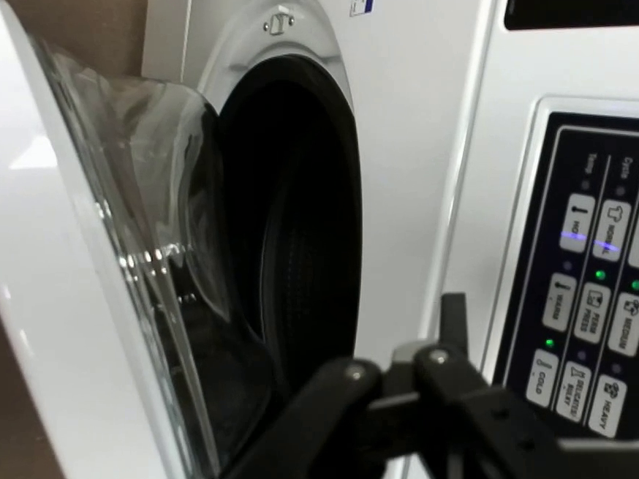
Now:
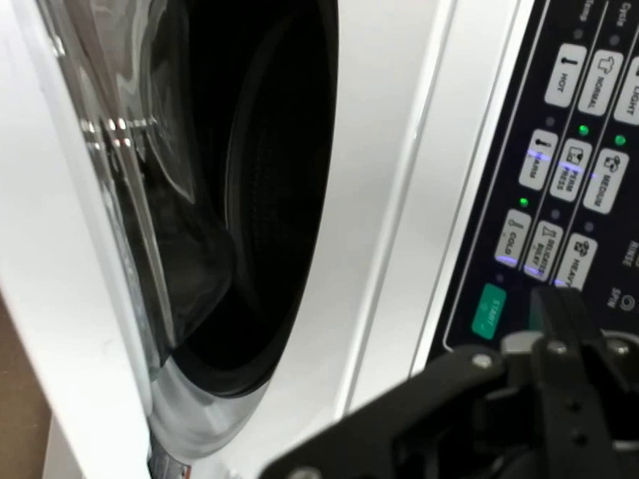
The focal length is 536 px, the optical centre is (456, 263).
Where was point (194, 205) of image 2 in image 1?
[231, 323]
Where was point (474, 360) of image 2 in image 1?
on the gripper
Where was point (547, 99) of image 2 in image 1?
[562, 245]
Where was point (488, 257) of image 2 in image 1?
[520, 396]
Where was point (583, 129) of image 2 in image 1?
[599, 273]
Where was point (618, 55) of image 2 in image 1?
[625, 205]
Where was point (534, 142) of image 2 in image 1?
[554, 285]
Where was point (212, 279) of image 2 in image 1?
[251, 396]
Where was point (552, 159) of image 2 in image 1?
[573, 301]
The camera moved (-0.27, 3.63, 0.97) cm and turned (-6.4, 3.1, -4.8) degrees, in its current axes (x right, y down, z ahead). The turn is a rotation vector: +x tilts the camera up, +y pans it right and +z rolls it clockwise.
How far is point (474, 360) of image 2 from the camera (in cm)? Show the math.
Match in image 1: it moves with the camera, so can't triangulate
Depth by eye ~ 11.9 cm
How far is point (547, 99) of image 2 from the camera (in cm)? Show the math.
Match in image 1: (562, 245)
Lens distortion: small
Without the rotation = (562, 245) rotated by (6.4, -3.1, 4.8) degrees = (537, 193)
Shift in y = 193 - 99 = 94 px
Pixels from centre = 193 - 263 = -70 px
Depth = (focal length * move down - pixels from centre * move ahead) / shift = (536 * 3.63 - (-70) * 0.97) / 94 = (1945.68 - (-67.9)) / 94 = 2013.58 / 94 = 21.4 cm
